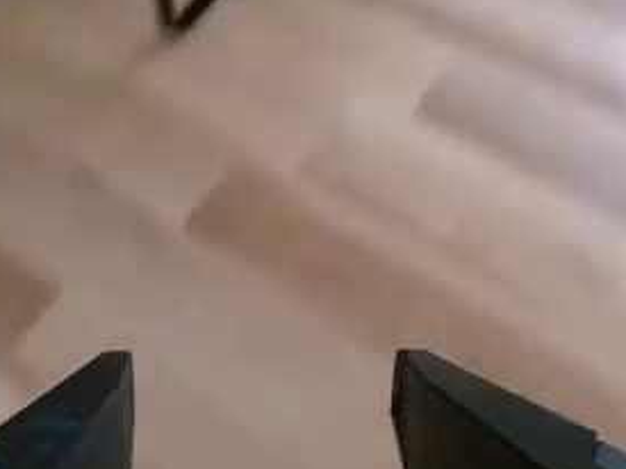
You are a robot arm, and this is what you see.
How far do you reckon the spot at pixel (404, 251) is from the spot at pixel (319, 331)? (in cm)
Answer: 4.4
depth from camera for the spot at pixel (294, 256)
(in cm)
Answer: 26.8
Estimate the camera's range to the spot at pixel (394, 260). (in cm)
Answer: 27.0
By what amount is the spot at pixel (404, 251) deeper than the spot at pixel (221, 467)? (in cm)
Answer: 4.1
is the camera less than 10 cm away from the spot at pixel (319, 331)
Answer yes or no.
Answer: no
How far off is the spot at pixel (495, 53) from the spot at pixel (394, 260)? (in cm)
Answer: 10.7
